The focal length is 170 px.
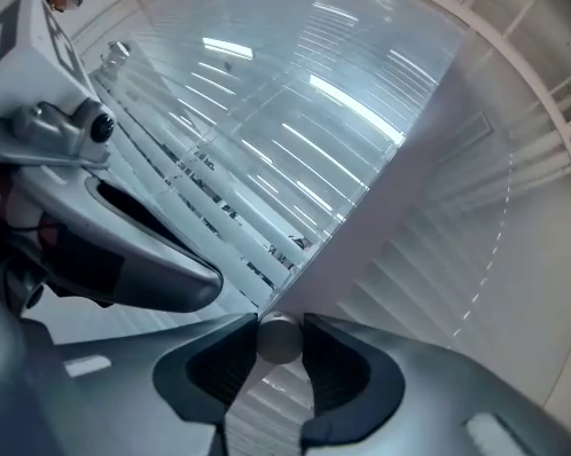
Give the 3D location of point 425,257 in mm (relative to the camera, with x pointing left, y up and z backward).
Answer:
(-135, -28, -139)

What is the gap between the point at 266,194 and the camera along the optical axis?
0.149 metres

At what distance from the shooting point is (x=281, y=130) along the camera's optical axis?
0.520 feet

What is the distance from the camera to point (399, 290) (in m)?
0.134

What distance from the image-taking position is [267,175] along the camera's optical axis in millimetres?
152

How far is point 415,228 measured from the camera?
14.0cm

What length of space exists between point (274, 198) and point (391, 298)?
136 millimetres

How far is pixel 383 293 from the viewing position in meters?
0.132

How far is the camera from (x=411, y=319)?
5.24 inches

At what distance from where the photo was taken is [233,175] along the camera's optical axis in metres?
0.152

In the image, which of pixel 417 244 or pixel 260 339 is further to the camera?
pixel 417 244

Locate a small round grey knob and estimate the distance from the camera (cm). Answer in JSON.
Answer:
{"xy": [280, 344], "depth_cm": 10.0}

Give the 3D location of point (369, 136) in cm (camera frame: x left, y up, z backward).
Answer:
(-8.7, 9.4, -15.7)

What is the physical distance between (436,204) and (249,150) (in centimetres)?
19.8

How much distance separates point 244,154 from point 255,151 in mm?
10

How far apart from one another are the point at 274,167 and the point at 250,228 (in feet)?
0.195

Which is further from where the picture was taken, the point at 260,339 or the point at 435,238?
the point at 435,238
